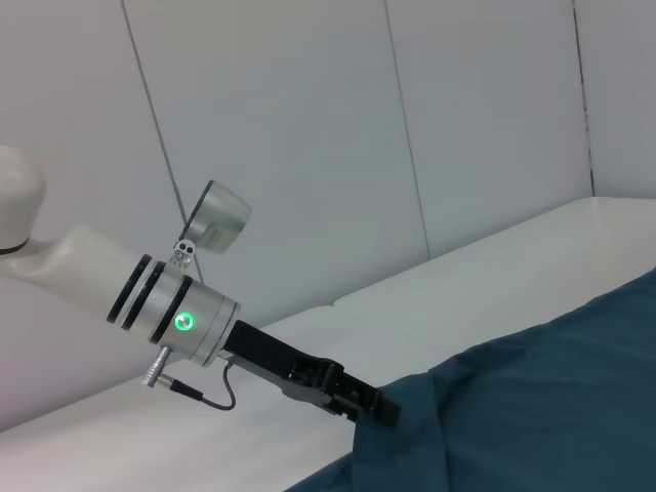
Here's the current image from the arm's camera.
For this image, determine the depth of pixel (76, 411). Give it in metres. I'd estimate 0.784 m.
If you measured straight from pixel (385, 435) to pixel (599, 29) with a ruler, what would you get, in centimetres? That's roughly 86.3 cm.
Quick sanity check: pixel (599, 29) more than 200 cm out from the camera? No
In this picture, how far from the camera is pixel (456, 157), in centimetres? Looks like 105.4 cm.
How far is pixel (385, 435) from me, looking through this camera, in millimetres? About 558 mm from the camera.
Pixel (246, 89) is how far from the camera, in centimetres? 87.6 cm or so.
